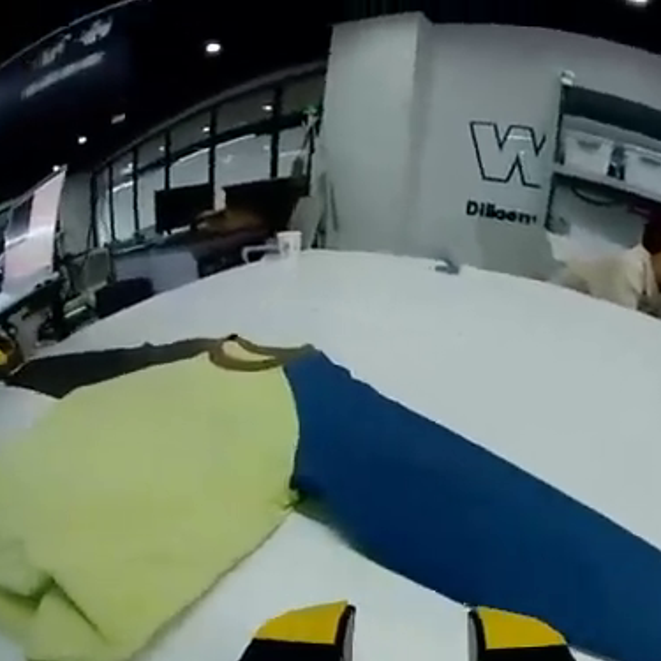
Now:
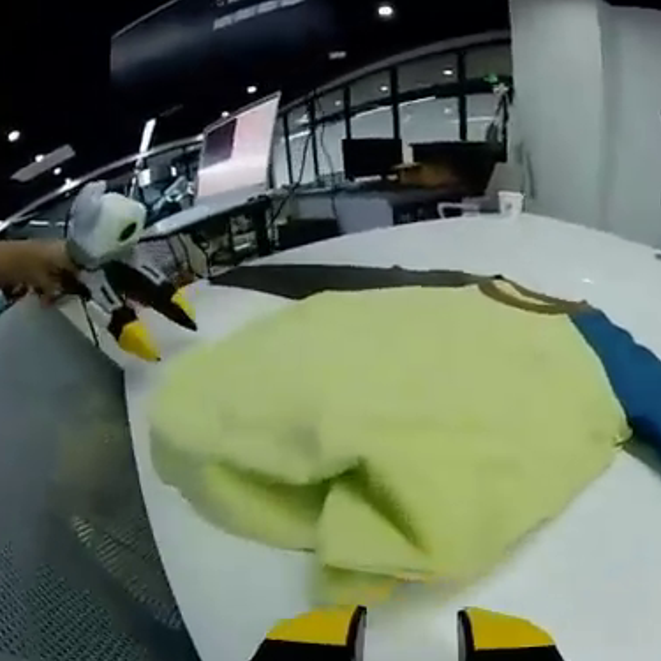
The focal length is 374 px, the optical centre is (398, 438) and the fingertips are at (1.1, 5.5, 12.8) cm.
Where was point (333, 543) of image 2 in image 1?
[37, 643]
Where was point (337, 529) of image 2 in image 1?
[42, 631]
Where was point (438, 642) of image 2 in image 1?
out of view
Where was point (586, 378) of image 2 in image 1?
[277, 435]
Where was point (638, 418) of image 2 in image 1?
[302, 476]
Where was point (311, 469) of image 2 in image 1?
[25, 580]
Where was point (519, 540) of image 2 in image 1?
[163, 627]
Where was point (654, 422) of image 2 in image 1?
[318, 477]
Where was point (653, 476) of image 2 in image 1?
[328, 534]
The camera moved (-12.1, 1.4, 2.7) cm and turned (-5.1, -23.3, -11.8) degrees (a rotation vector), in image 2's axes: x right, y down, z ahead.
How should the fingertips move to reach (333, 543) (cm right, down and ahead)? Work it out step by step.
In image 1: (37, 643)
Lens distortion: too large to triangulate
Depth by eye: about 16.3 cm
Right of the camera: about -2.9 cm
Down from the camera: about 4.8 cm
Offset = (right, down, depth) - fingertips = (-2.9, 4.8, 16.3) - (1.1, 5.5, 12.8) = (-4.0, -0.7, 3.5) cm
If I closed now, would that point be between the fingertips? no
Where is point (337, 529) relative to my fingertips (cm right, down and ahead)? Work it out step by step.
In image 1: (42, 631)
Lens distortion: too large to triangulate
Depth by eye: about 16.9 cm
Right of the camera = (x - centre x) * depth / focal length = (337 - 398) * 16.9 / 374 = -2.8 cm
Down from the camera = (y - centre y) * depth / focal length = (529 - 438) * 16.9 / 374 = 4.1 cm
Offset = (right, down, depth) - fingertips = (-2.8, 4.1, 16.9) - (1.1, 5.5, 12.8) = (-3.9, -1.4, 4.1) cm
If I closed now, would that point be between the fingertips? no
